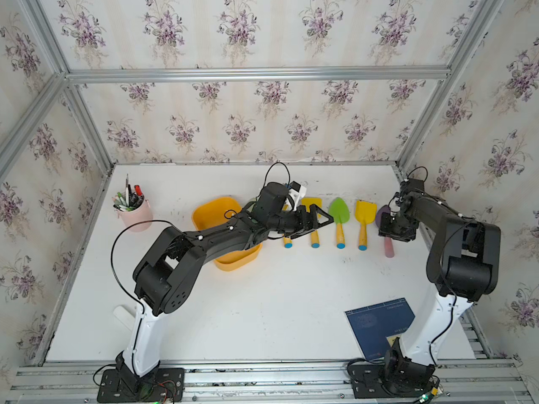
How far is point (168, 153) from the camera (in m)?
1.230
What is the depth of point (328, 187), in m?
1.166
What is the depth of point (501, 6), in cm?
80.7
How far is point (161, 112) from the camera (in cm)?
110.0
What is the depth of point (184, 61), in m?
0.959
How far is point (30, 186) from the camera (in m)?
0.843
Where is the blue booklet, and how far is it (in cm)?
(370, 325), 83.5 cm
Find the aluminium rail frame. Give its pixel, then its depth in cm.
(273, 398), 73.9 cm
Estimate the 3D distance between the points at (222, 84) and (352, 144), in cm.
56.0
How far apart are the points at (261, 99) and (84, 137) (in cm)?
65.0
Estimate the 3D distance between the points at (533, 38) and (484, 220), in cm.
47.4
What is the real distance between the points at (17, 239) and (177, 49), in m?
0.685
